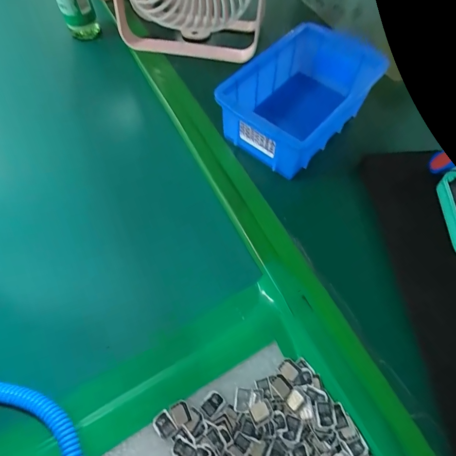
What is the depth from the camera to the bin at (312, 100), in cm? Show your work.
Opposite edges: (353, 36), (244, 150)
True size parallel to the image plane: about 15.0 cm
Size in the image = sqrt((353 - 244)^2 + (150 - 36)^2) = 158 px
Focal length: about 300 px
Depth = focal length * true size / size in the image = 300 * 15.0 / 158 = 28.5 cm
